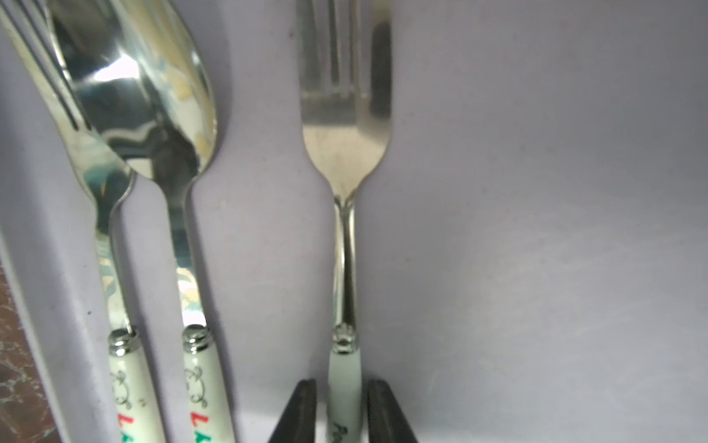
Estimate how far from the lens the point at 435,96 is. I'd say 7.3 cm.
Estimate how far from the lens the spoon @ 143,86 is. I'd say 6.9 cm.
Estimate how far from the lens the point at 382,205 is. I'd say 8.0 cm.
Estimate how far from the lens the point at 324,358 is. I'd say 9.4 cm.
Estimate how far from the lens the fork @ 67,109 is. I'd say 8.2 cm.
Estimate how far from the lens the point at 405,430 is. I'd say 7.1 cm.
